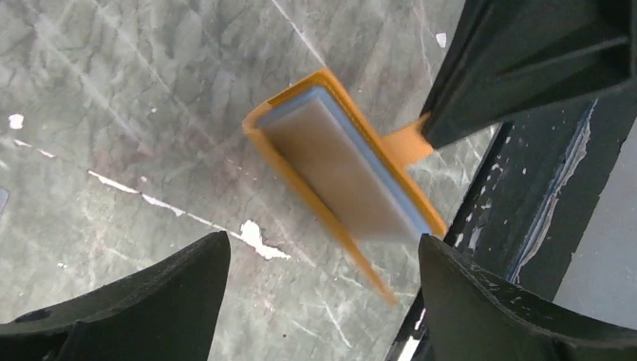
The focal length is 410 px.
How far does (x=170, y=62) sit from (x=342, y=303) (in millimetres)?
178

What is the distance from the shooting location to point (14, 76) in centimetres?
19.9

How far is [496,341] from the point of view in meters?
0.075

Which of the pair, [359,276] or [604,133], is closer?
[359,276]

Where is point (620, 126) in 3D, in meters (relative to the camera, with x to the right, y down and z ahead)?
(0.255, -0.045, 0.331)

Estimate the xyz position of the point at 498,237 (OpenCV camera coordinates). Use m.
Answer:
(0.138, 0.043, 0.304)

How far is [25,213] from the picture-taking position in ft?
0.676

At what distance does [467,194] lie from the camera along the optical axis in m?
0.297

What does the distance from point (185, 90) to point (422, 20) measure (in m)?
0.155

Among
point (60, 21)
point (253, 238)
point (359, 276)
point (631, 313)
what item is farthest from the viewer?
point (631, 313)

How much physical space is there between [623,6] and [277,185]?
0.180 metres

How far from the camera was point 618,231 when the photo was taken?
0.348 meters

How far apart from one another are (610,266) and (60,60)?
17.09 inches

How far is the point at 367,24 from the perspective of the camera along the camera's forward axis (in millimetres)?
253

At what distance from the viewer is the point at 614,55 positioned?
5.71 inches

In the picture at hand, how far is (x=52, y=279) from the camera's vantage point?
0.213 metres

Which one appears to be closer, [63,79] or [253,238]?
[63,79]

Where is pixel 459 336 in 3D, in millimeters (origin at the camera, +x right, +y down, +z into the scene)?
(34, 38, 97)

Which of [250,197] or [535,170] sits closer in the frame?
[250,197]

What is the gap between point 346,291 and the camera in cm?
26.9

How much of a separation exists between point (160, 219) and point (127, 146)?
0.042 m

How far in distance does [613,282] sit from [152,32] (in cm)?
41.6

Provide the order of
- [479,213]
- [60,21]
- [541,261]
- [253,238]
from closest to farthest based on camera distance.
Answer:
[60,21] < [253,238] < [479,213] < [541,261]
